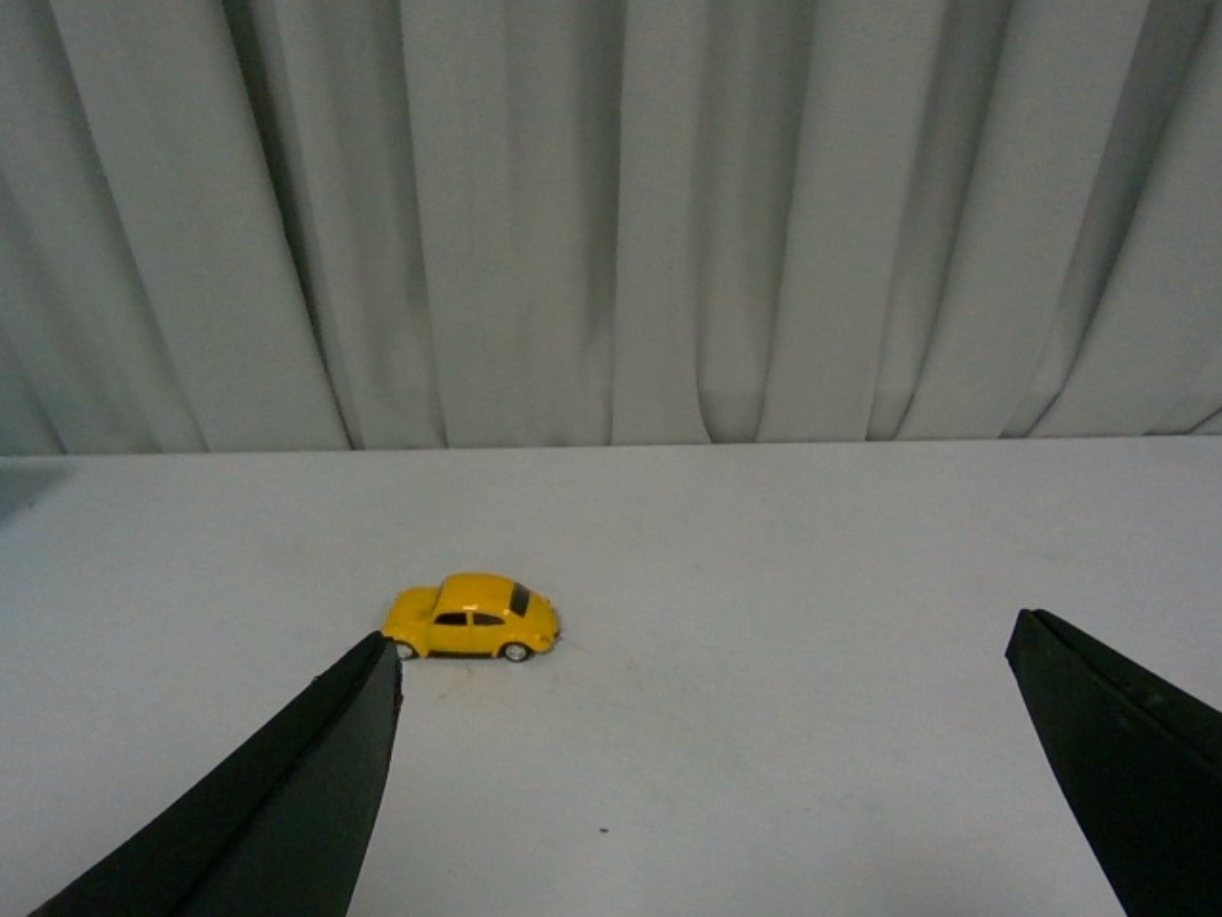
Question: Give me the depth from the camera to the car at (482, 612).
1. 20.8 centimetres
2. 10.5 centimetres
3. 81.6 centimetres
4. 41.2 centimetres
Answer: 4.

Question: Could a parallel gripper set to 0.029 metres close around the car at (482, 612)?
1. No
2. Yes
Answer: 1.

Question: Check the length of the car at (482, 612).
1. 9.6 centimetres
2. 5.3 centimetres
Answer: 1.

